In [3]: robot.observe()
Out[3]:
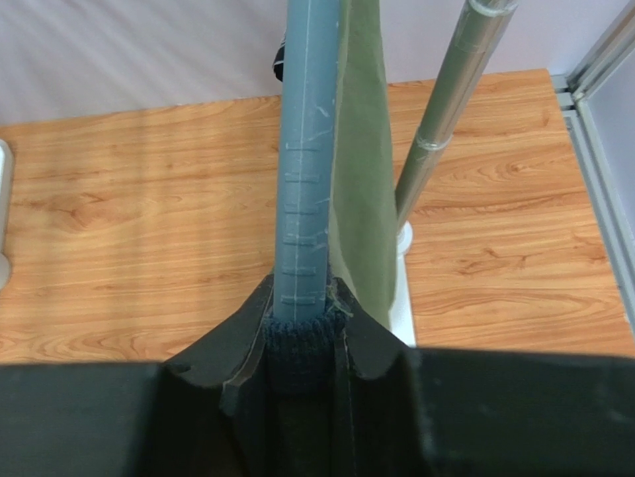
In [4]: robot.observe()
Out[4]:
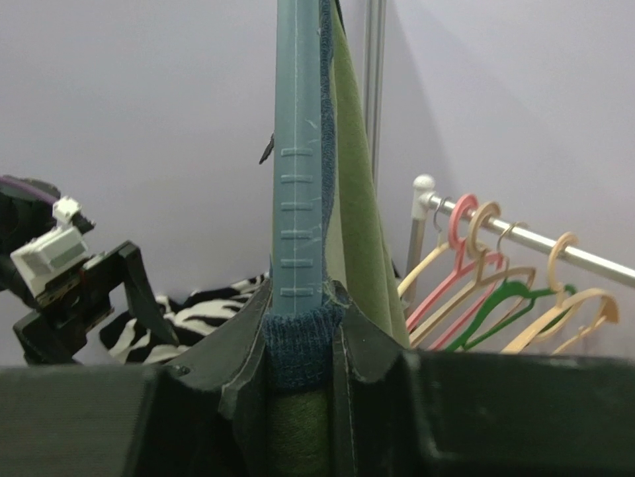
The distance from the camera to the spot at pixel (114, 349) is 86.3 cm.
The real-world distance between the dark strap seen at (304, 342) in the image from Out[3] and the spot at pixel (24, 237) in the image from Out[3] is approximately 59.9 cm.
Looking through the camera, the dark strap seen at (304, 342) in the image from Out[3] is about 9.9 cm away.
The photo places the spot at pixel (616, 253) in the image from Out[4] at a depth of 65.9 cm.
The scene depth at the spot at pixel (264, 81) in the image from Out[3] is 58.3 cm.
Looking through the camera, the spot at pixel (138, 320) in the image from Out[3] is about 51.8 cm away.
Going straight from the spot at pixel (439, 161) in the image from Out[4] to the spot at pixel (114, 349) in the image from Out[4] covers 78.4 cm.
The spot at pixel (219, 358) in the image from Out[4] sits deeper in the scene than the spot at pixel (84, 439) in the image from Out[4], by 4.8 cm.
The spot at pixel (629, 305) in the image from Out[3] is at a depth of 53.6 cm.
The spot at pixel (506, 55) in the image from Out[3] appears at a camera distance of 58.8 cm.
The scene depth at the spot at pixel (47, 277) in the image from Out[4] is 36.8 cm.
